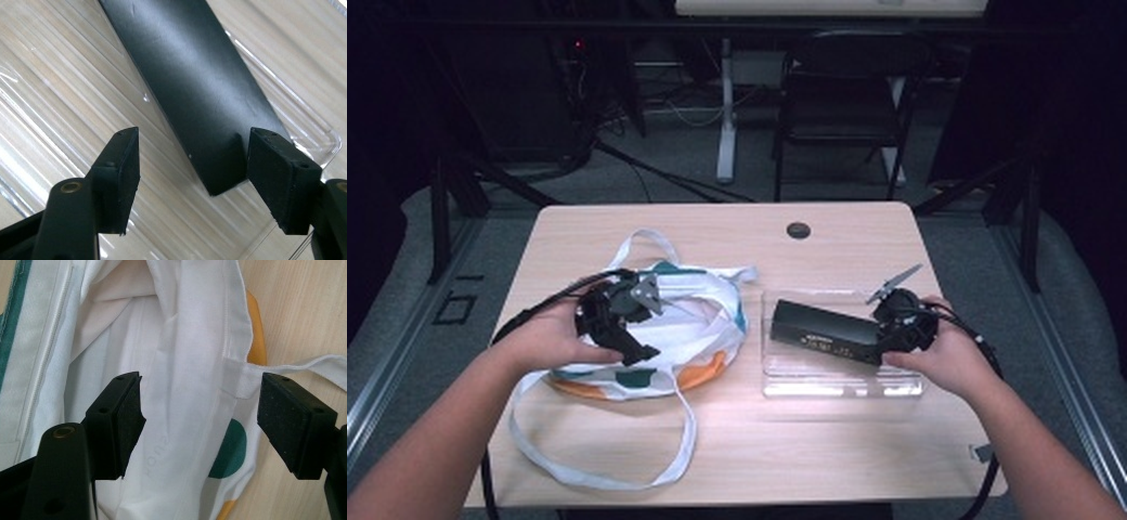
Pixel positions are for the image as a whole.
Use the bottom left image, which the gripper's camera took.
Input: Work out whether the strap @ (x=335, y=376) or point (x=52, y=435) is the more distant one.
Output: strap @ (x=335, y=376)
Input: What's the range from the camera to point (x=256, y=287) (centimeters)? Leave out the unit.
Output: 21.9
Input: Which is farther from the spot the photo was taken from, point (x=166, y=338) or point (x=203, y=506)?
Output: point (x=166, y=338)
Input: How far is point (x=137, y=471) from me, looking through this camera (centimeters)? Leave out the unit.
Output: 22.9
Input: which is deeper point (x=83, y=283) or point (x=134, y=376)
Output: point (x=83, y=283)
